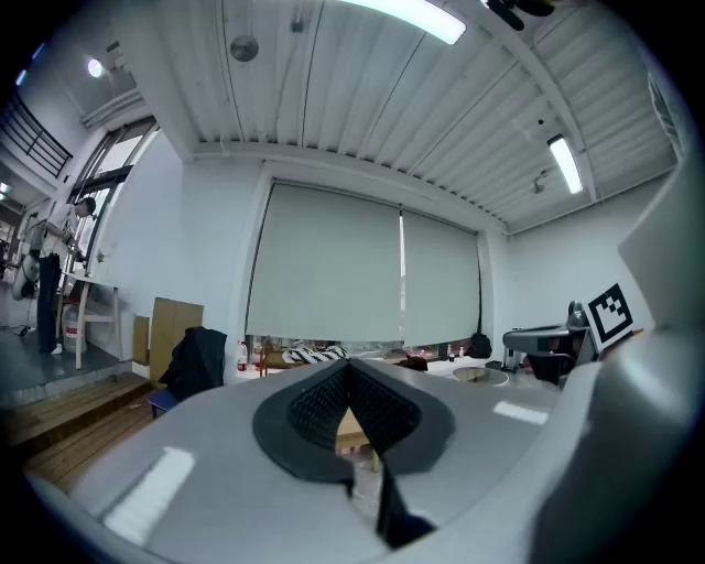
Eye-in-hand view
Estimate the camera's range to pixel (x=196, y=262). (in meters) 1.26 m
Depth estimate for pixel (x=396, y=328), please. (in meters) 1.89 m
Depth comparison between pixel (x=253, y=142) and pixel (x=195, y=274): which is farther? pixel (x=253, y=142)
